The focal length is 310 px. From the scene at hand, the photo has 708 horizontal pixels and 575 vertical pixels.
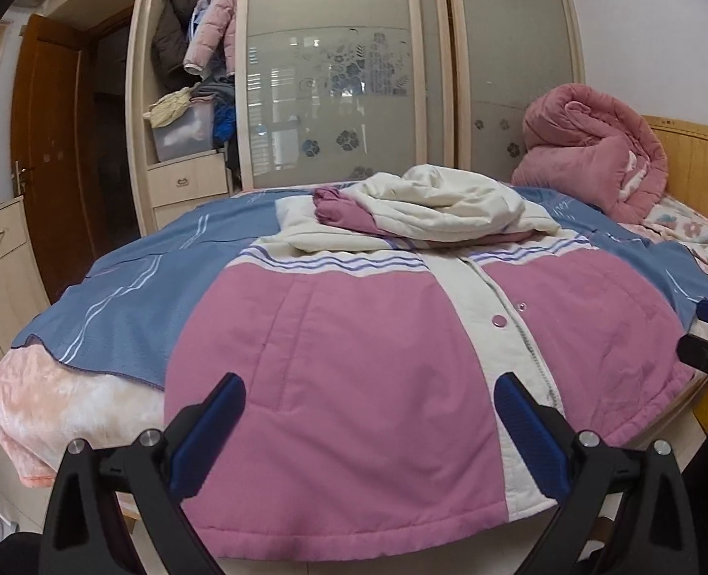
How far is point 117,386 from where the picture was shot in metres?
0.20

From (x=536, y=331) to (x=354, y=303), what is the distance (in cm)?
17.7

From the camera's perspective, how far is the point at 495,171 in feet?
4.39

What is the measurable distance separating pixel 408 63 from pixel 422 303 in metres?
1.30

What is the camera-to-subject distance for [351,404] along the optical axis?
0.633 ft

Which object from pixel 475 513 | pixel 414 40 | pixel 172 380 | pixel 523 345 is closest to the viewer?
pixel 475 513

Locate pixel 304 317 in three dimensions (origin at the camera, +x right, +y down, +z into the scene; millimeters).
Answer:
(-41, 25, 253)

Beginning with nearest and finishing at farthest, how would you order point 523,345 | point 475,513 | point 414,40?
point 475,513
point 523,345
point 414,40

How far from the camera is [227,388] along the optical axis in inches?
3.97

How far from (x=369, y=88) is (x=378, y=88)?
41 mm

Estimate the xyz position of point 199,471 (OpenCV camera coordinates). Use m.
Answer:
(-0.046, 0.054, 0.069)

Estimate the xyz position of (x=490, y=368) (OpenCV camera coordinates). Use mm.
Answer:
(112, 67, 228)

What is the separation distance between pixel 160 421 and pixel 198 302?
117 mm

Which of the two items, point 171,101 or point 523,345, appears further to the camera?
point 171,101

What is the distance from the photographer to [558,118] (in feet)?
2.62

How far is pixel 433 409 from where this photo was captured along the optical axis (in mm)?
196

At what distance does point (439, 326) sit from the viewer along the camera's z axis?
258 millimetres

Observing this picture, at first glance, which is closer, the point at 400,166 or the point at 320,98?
the point at 320,98

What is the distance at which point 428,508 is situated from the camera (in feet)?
0.50

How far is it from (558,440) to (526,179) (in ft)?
4.25

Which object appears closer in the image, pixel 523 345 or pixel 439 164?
pixel 523 345

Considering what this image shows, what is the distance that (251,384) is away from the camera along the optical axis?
199 millimetres

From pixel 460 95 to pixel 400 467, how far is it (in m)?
1.49
